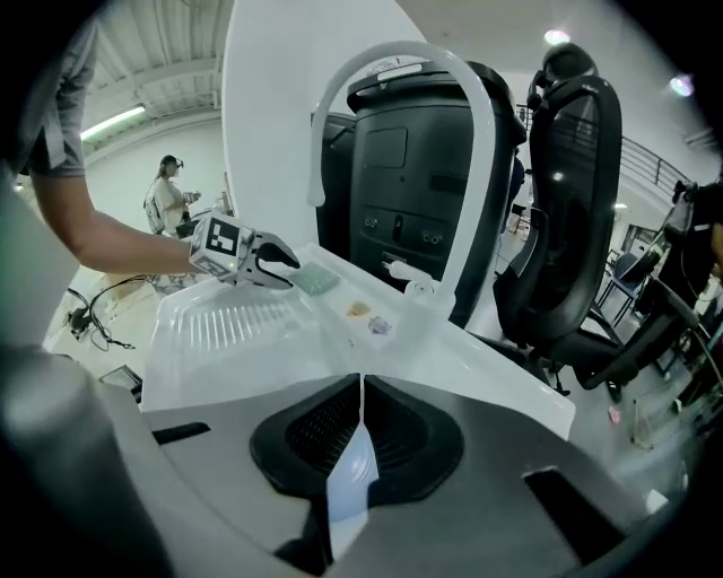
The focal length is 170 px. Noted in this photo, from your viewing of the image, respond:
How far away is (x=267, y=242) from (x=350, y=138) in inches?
29.24

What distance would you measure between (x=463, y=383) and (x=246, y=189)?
0.606 m

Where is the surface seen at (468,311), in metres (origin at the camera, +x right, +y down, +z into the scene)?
(0.391, 0.080, 0.574)

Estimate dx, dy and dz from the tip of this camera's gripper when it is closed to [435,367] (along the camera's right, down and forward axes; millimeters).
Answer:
(109, 56, 110)

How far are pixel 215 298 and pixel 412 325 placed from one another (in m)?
0.416

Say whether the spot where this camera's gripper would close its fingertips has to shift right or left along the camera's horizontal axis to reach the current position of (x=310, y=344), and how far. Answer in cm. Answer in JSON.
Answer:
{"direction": "left", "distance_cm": 10.0}

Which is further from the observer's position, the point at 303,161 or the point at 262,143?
the point at 303,161

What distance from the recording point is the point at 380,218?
564 millimetres

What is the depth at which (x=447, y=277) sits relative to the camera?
0.489ft

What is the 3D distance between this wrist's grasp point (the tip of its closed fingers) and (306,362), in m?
0.255

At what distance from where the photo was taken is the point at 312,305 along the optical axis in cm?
33.4

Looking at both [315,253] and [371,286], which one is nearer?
[371,286]

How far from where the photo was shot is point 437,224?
1.466 feet

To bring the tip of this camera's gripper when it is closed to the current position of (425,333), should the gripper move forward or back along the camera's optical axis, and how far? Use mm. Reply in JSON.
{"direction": "forward", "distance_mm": 77}

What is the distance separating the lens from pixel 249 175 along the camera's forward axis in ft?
1.122

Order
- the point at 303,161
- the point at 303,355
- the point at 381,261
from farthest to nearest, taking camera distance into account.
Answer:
the point at 381,261
the point at 303,161
the point at 303,355

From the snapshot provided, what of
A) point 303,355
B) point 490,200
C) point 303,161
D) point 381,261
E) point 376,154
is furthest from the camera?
point 381,261

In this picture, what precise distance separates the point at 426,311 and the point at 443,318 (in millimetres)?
25

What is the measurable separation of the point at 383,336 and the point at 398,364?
5.2 cm

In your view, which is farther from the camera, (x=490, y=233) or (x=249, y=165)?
(x=490, y=233)

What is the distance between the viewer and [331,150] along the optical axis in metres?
0.676

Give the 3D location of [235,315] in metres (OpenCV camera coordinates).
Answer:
(-0.254, 0.052, 0.292)

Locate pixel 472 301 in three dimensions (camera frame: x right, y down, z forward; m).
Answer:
(0.400, 0.045, 0.558)

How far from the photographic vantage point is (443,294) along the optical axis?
0.161 metres

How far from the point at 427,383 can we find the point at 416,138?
1.856ft

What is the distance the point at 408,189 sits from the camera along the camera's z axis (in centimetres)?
45.1

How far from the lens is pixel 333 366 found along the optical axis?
33.4 centimetres
